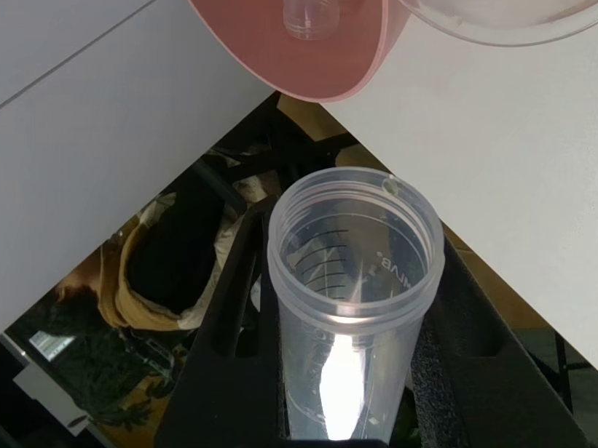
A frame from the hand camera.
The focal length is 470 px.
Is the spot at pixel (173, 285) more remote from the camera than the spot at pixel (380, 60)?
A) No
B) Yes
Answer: B)
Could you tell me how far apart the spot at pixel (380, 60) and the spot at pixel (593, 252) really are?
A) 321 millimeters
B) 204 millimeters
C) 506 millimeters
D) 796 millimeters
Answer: B)
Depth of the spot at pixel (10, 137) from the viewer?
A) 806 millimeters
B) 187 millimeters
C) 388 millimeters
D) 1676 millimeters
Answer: C)
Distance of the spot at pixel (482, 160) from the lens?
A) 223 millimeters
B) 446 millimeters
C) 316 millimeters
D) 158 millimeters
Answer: C)
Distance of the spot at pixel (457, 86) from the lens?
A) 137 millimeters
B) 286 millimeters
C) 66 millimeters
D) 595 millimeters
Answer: B)
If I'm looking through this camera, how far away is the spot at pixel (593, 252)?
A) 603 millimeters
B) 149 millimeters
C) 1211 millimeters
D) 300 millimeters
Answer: D)
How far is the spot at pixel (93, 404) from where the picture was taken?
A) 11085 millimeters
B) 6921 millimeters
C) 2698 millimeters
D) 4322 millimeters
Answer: C)
